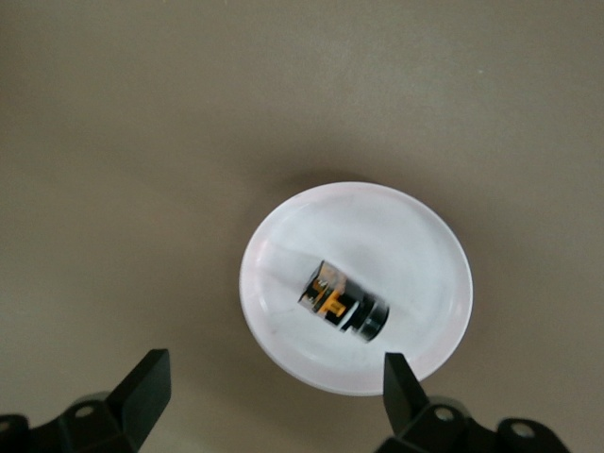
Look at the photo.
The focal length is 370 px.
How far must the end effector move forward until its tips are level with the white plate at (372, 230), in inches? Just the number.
5.1
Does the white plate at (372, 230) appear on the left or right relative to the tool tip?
right
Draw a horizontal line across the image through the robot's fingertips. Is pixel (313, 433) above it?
no
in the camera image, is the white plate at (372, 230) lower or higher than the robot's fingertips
higher
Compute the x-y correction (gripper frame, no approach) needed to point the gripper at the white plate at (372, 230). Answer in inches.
right 2.6, up 1.7
